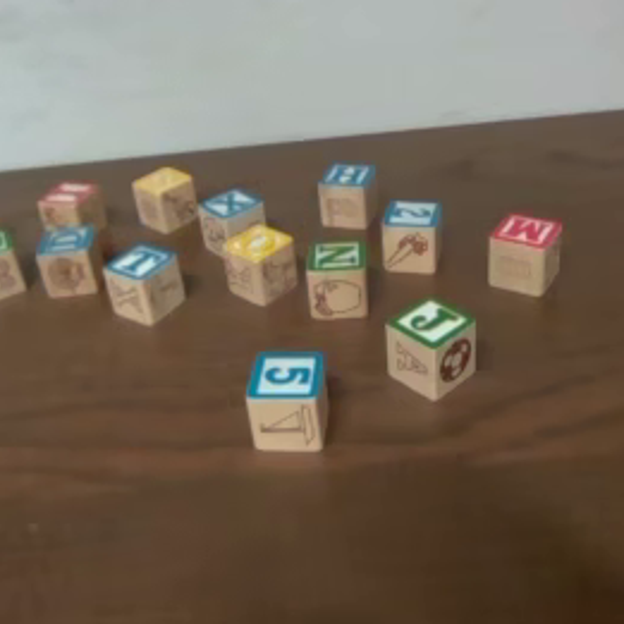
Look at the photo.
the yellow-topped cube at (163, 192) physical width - 4.0 cm
